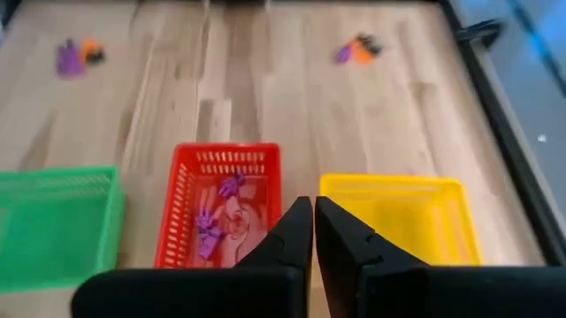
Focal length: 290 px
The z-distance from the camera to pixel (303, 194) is 34.8 centimetres.
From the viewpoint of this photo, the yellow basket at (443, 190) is 31.2 centimetres away.
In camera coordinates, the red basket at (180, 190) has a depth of 30.6 centimetres.
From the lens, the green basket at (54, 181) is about 30.1 centimetres away.
